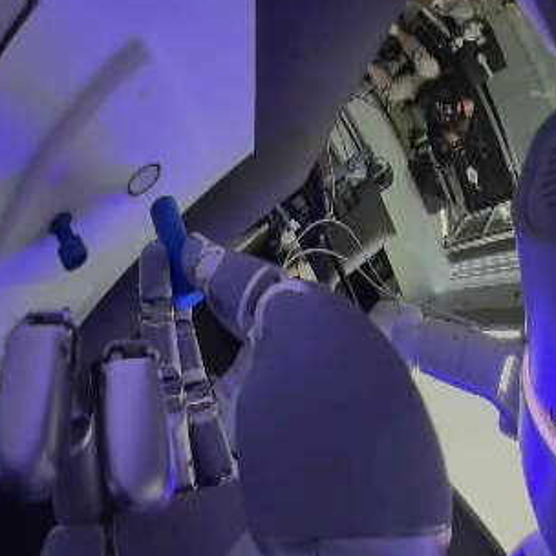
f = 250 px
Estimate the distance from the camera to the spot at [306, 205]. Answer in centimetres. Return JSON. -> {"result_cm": 73.1}
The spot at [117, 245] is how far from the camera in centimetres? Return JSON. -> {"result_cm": 16.4}
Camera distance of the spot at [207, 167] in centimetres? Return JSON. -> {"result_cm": 18.7}
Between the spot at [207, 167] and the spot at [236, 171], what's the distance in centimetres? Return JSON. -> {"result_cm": 6.1}
